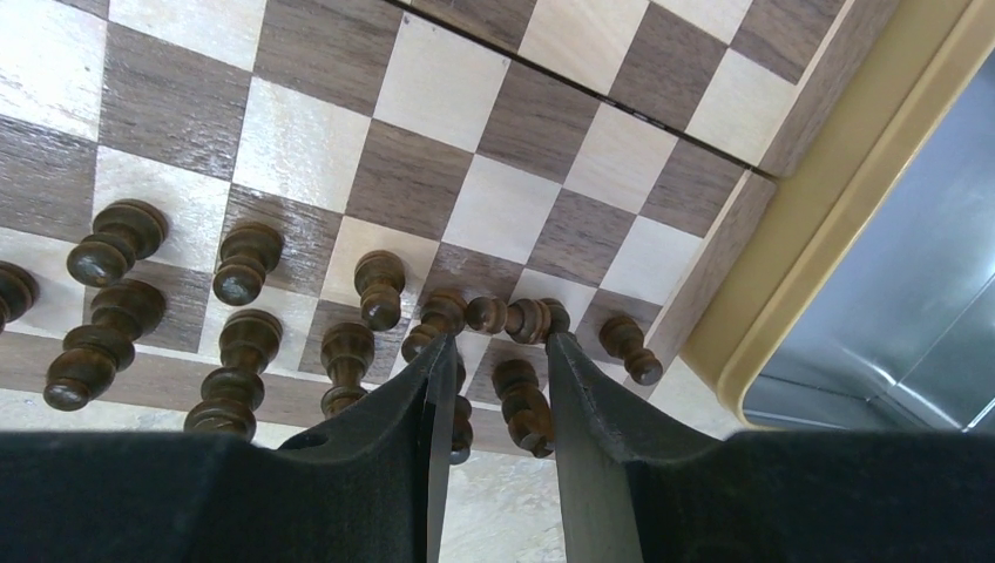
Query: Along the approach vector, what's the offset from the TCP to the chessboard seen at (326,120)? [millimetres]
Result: About 40 millimetres, forward only.
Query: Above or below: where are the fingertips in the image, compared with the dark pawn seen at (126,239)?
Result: The fingertips appear below the dark pawn seen at (126,239) in the image.
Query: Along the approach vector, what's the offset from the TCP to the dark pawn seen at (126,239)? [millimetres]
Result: About 6 millimetres, forward only.
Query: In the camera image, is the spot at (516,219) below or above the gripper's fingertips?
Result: In the camera image, the spot at (516,219) is above the gripper's fingertips.
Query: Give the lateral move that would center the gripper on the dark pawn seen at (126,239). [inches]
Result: Estimate: 3.6 inches left.
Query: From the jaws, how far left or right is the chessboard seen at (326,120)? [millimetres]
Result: Roughly 47 millimetres left for the chessboard seen at (326,120).
